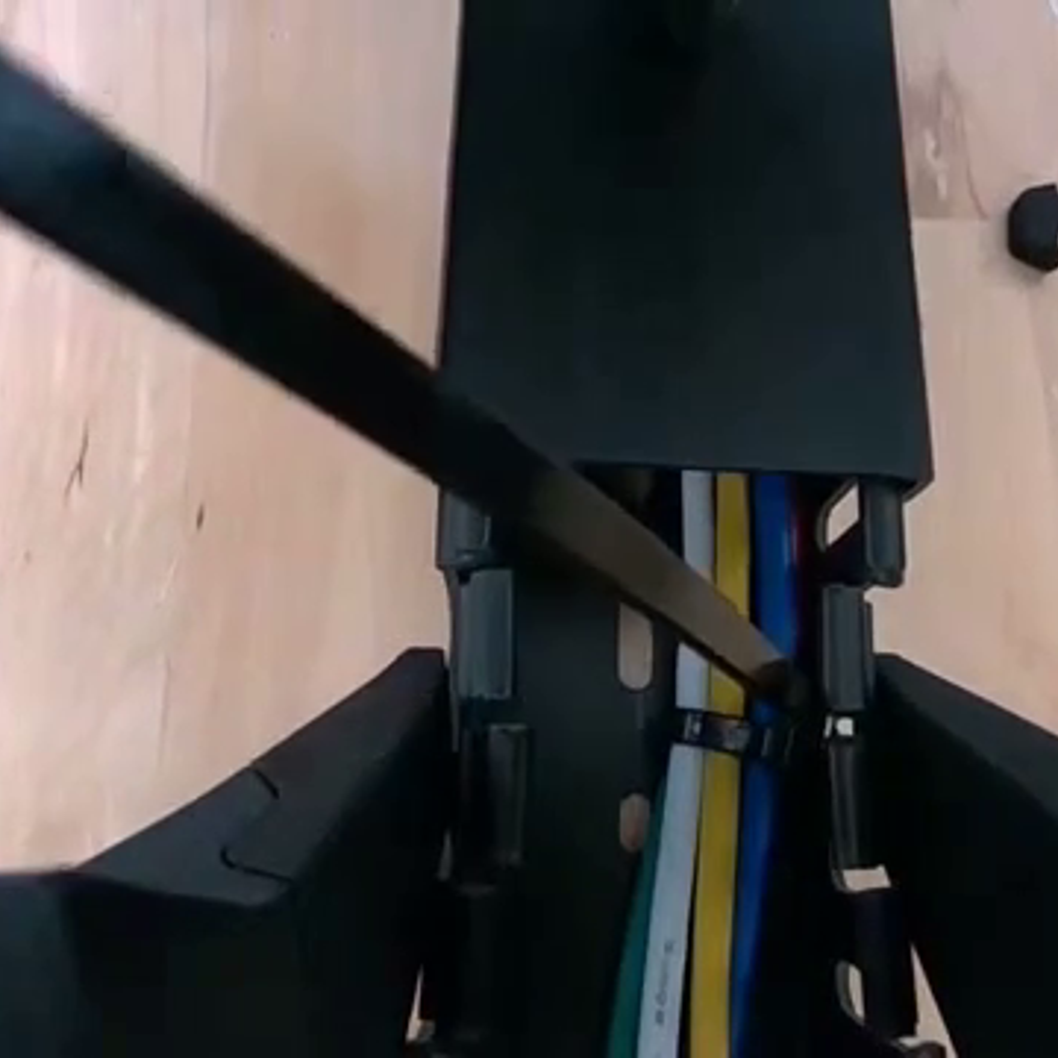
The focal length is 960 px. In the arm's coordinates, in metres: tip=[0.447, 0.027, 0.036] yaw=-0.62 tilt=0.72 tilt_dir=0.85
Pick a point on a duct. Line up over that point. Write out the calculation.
Duct: at (677, 207)
Where the gripper would land: (669, 706)
Offset right in the picture ≈ -0.002 m
Offset up in the picture ≈ 0.045 m
Picture right, in the arm's axes = (cos(yaw), sin(yaw)) = (cos(-0.62), sin(-0.62)) = (0.814, -0.581)
Picture up, in the arm's axes = (-sin(yaw), cos(yaw)) = (0.581, 0.814)
Move = offset right * picture right + offset up * picture up = -0.002 * (0.814, -0.581) + 0.045 * (0.581, 0.814) = (0.025, 0.038) m
Goal = tip + move = (0.447, 0.027) + (0.025, 0.038) = (0.472, 0.065) m
Length of the move = sqrt(0.025^2 + 0.038^2) = 0.045 m
Lined up to begin with (within 0.02 m)? 0.045 >= 0.02, so no
